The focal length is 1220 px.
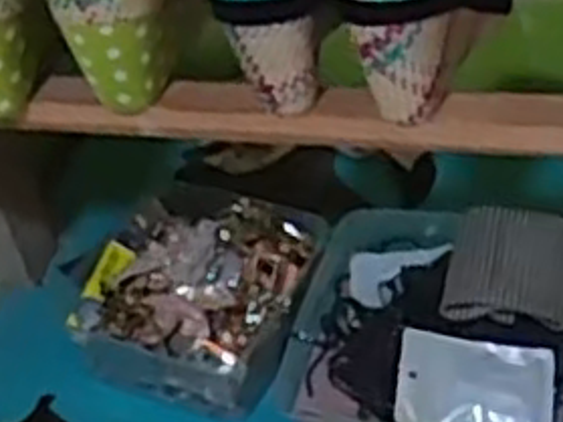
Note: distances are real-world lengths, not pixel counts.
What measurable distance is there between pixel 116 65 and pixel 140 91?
2.5 cm

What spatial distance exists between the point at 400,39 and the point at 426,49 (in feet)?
0.075

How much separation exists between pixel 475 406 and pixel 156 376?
23.4 centimetres

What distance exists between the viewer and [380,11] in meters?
0.632

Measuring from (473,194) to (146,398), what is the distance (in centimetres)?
31.7

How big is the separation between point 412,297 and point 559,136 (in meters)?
0.219

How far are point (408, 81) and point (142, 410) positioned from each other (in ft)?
1.156

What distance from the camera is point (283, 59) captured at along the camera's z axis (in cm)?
68.1

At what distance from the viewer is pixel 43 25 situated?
2.428ft

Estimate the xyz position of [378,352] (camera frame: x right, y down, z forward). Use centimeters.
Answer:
(6.4, 9.2, 80.5)

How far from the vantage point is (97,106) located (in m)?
0.754

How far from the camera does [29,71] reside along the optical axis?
75.7 centimetres

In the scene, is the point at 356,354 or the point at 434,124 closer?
the point at 434,124

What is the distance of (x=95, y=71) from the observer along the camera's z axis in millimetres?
725

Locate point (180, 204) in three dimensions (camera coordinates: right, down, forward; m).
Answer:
(-0.079, -0.005, 0.975)

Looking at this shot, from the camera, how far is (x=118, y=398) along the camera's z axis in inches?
35.45

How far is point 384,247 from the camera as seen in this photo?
0.916 metres

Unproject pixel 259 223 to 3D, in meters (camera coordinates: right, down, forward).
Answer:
(-0.016, 0.009, 0.927)

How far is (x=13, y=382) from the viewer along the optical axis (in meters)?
0.984
